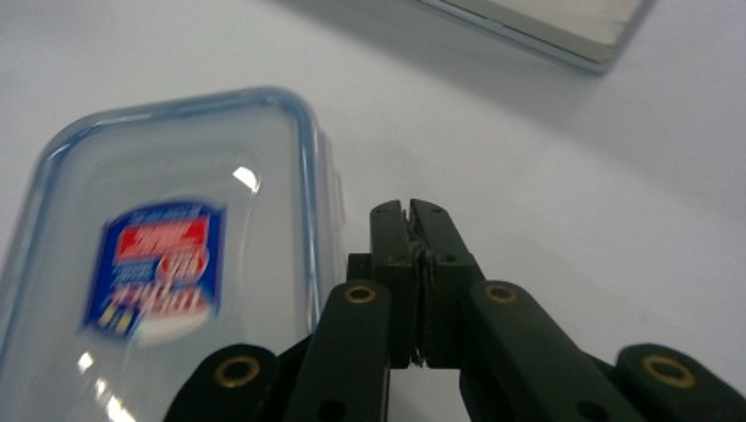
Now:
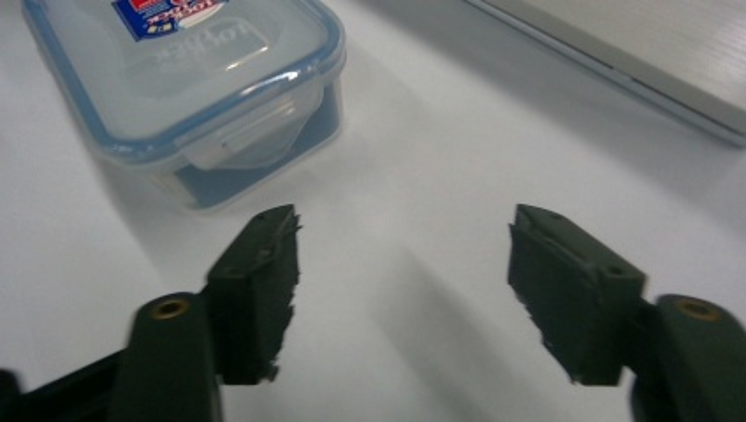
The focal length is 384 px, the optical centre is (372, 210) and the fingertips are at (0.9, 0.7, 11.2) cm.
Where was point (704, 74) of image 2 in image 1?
[560, 12]
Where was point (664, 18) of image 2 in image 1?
out of view
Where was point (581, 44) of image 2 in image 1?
[456, 0]
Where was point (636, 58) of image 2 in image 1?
[503, 7]
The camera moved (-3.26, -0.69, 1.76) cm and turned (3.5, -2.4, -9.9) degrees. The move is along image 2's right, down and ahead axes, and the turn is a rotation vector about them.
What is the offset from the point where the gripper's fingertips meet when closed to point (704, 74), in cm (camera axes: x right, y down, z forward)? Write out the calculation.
In image 1: (560, 12)
Lens distortion: small
Corrected for the turn = (560, 12) rotated by (-3.5, 2.4, 9.9) degrees = (604, 73)
Shift in x = 604 − 704 = -100 px
Pixels from centre = 604 − 372 = 232 px
Depth = (focal length × move right − pixels from centre × move ahead) ÷ shift = (384 × (-3.26) − 232 × 1.76) ÷ (-100) = (-1251.84 − 408.32) ÷ (-100) = -1660.16 ÷ (-100) = 16.6 cm
Right of the camera = (x − centre x) × depth ÷ focal length = (704 − 372) × 16.6 ÷ 384 = 14.4 cm
Down from the camera = (y − centre y) × depth ÷ focal length = (74 − 210) × 16.6 ÷ 384 = -5.9 cm
From the fingertips = (right, down, depth) − fingertips = (14.4, -5.9, 16.6) − (0.9, 0.7, 11.2) = (13.5, -6.6, 5.4) cm
If I closed now, would that point be between the fingertips? no
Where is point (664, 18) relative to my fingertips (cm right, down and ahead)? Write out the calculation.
In image 1: out of view, so can't triangulate
Estimated depth ≈ 18.6 cm
Right of the camera ≈ 14.3 cm
Down from the camera ≈ -9.4 cm
From the fingertips = (right, down, depth) − fingertips = (14.3, -9.4, 18.6) − (0.9, 0.7, 11.2) = (13.4, -10.1, 7.4) cm
If I closed now, would that point be between the fingertips? no
